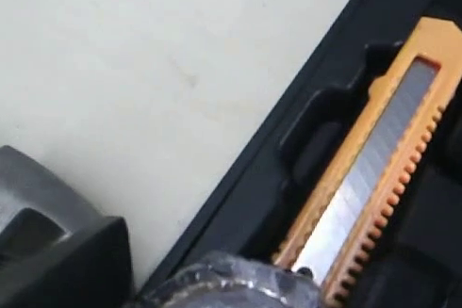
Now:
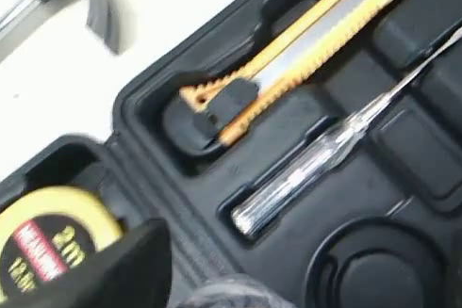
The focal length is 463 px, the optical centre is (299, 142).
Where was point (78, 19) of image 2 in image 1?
hidden
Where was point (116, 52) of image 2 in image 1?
hidden
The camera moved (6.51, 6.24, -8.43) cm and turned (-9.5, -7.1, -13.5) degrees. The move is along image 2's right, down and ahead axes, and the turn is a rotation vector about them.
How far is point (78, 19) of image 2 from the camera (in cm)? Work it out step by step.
Match in image 1: hidden, so can't triangulate
Estimated depth ≈ 25.2 cm
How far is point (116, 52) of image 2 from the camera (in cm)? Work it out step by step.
Match in image 1: hidden, so can't triangulate
Estimated depth ≈ 24.5 cm
